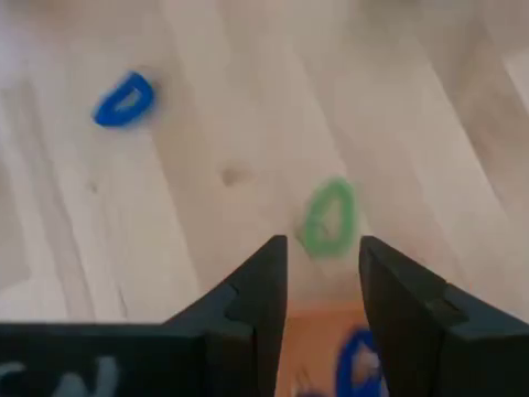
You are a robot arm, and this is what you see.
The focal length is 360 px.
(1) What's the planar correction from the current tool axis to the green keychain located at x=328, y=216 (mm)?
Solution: right: 17, down: 55
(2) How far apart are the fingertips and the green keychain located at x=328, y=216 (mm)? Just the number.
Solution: 168
